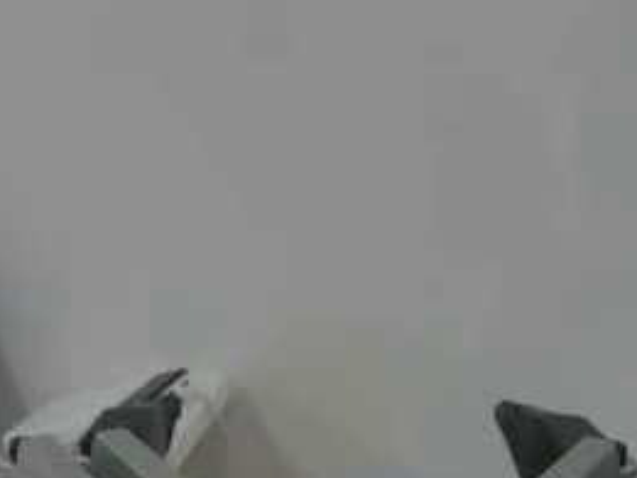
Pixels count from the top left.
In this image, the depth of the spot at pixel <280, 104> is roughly 68.6 cm.
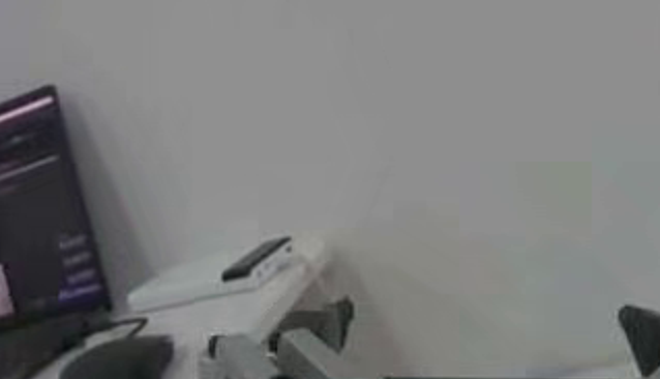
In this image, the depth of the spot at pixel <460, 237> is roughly 68.6 cm.
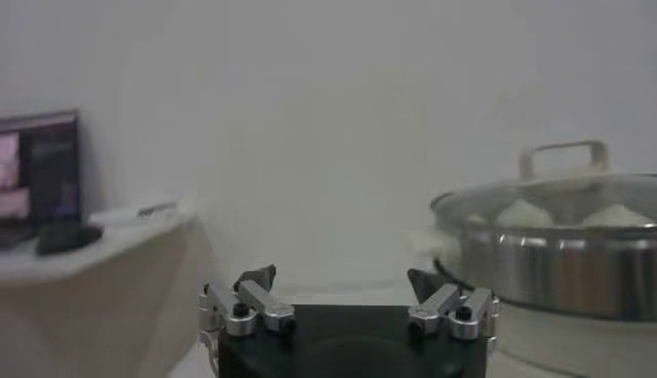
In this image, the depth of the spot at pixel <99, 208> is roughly 77.8 cm.
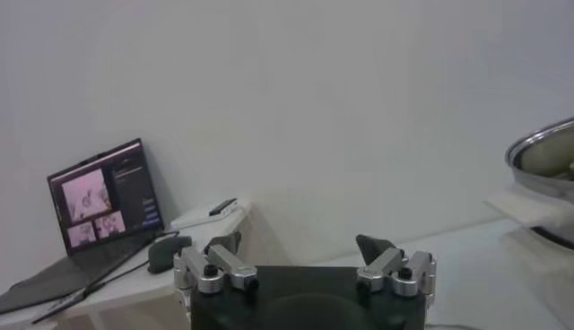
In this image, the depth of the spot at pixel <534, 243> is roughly 33.4 cm.
